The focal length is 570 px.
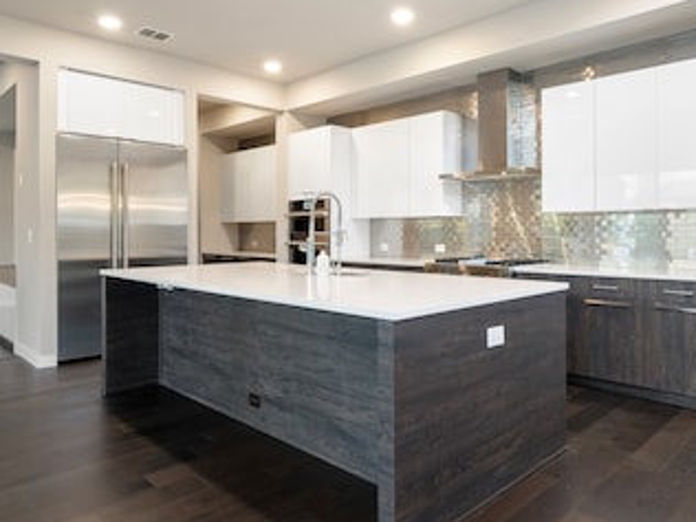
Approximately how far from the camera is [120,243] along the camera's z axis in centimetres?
521

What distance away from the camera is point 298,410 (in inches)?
101

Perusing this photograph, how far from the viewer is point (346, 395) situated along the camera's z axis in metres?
2.32

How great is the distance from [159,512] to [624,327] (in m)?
2.88

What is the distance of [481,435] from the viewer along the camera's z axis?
224 cm

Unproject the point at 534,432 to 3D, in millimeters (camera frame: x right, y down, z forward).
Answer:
(843, 762, 2527)

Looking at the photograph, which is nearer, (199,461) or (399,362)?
(399,362)

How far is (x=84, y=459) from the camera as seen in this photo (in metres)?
2.88

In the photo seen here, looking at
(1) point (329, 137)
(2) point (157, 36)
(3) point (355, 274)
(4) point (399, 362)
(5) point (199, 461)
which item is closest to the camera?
(4) point (399, 362)

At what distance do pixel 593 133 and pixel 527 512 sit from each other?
9.45 feet

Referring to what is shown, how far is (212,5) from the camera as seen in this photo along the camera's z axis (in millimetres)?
4071

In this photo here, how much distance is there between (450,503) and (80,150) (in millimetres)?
4245

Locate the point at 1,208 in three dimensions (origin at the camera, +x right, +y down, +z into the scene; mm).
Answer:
(-4580, -728, 7956)

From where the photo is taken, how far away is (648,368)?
3.48 meters

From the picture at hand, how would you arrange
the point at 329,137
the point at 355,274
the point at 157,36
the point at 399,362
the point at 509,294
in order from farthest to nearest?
the point at 329,137 → the point at 157,36 → the point at 355,274 → the point at 509,294 → the point at 399,362

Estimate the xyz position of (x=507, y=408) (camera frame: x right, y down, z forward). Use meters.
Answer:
(0.68, 0.61, 2.37)

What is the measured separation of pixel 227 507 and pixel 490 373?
116 cm

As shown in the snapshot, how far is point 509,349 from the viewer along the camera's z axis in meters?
2.38

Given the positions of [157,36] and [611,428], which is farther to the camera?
[157,36]

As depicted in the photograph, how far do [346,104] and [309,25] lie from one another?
1.53 m

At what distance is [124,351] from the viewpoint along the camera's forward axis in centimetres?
401

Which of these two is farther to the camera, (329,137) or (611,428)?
(329,137)

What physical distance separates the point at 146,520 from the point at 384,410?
3.43 ft
